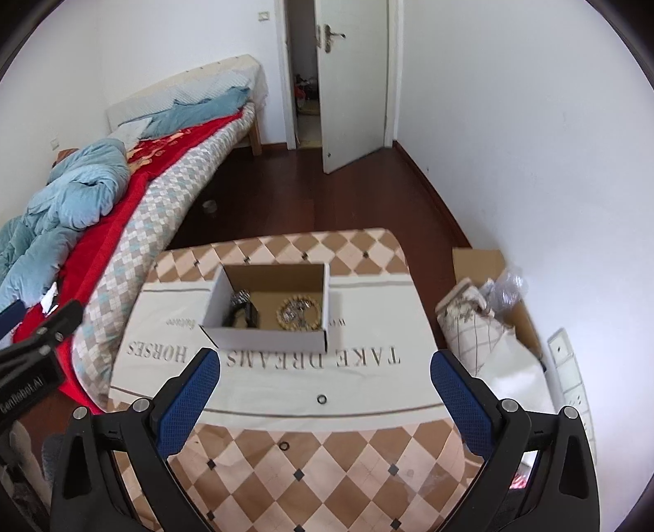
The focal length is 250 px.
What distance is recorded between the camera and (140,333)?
38.1cm

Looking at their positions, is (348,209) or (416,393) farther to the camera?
(348,209)

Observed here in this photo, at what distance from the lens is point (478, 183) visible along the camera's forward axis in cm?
94.2

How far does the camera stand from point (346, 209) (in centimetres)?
141.0

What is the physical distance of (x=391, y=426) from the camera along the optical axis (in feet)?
0.926

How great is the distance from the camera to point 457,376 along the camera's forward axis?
0.080 m

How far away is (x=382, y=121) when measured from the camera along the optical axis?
1897mm

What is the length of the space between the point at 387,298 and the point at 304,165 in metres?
1.658

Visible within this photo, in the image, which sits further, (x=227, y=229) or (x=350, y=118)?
(x=350, y=118)

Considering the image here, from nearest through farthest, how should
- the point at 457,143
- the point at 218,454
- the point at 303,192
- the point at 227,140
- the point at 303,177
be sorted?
the point at 218,454 → the point at 457,143 → the point at 227,140 → the point at 303,192 → the point at 303,177

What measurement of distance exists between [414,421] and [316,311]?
23.2cm

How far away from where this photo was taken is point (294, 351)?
0.360 meters

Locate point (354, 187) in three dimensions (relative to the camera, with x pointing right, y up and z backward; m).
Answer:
(0.177, 0.507, -1.578)

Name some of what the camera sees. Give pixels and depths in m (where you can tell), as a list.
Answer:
- small dark ring (285, 445)
- lettered cloth (367, 380): 0.331 m
- open cardboard box (265, 339): 0.334 m
- table (338, 488): 0.226 m

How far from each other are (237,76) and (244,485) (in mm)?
2224

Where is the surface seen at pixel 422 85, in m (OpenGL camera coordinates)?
(0.627, 1.199, -1.285)

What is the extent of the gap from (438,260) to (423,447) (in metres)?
0.996

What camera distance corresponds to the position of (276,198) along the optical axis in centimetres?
151.1
